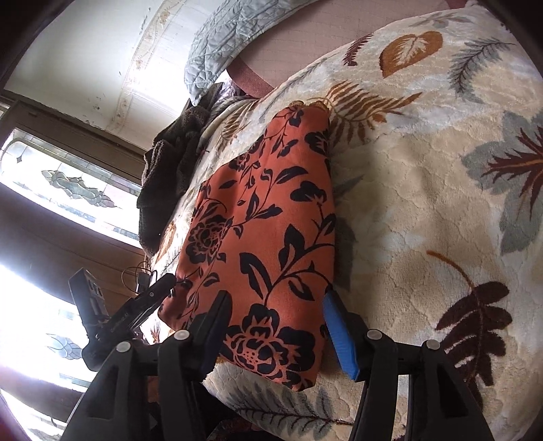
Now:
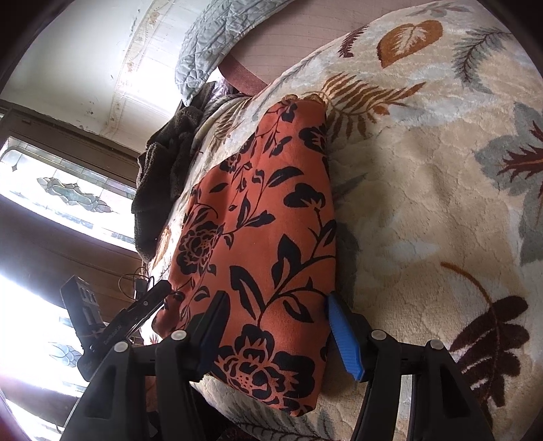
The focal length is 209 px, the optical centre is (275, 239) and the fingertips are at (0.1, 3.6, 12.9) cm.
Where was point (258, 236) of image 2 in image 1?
[266, 226]
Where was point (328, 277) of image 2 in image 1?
[328, 261]
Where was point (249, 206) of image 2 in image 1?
[258, 201]
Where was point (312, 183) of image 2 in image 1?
[315, 181]
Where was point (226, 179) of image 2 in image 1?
[235, 177]
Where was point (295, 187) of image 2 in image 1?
[300, 184]
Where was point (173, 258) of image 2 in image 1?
[182, 249]
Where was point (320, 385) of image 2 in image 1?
[320, 362]
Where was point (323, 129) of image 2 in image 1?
[326, 134]
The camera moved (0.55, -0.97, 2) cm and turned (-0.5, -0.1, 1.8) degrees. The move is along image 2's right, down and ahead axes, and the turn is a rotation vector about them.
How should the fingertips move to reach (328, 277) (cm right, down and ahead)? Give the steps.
Match in image 1: (328, 261)
Lens distortion: small
With the camera's turn undone = (328, 261) rotated by (0.5, 0.1, -1.8) degrees = (329, 257)
Parallax in y = 257 − 277 = -20 px
Pixels from centre = 257 − 239 = 18 px
Depth = (focal length × move down − pixels from centre × move ahead) ÷ parallax = (209 × (-0.97) − 18 × 2) ÷ (-20) = (-202.73 − 36) ÷ (-20) = -238.73 ÷ (-20) = 11.9 cm
Right of the camera ≈ 3.1 cm
Down from the camera ≈ 2.3 cm
From the fingertips = (right, down, depth) − fingertips = (3.1, 2.3, 11.9) − (0.1, 3.6, 12.9) = (3.0, -1.3, -1.0) cm
If I closed now, would that point be between the fingertips? maybe
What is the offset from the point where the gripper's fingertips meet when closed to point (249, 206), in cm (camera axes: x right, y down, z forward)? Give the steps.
Match in image 1: (258, 201)
Lens distortion: small
With the camera's turn undone = (258, 201) rotated by (0.5, 0.1, -1.8) degrees = (257, 200)
Parallax in x = 257 − 249 = 8 px, too small to triangulate
Estimated depth ≈ 18.7 cm
Right of the camera = (x − centre x) × depth ÷ focal length = (249 − 275) × 18.7 ÷ 209 = -2.3 cm
Down from the camera = (y − centre y) × depth ÷ focal length = (206 − 239) × 18.7 ÷ 209 = -3.0 cm
From the fingertips = (right, down, depth) − fingertips = (-2.3, -3.0, 18.7) − (0.1, 3.6, 12.9) = (-2.4, -6.6, 5.8) cm
If I closed now, would that point be between the fingertips? no
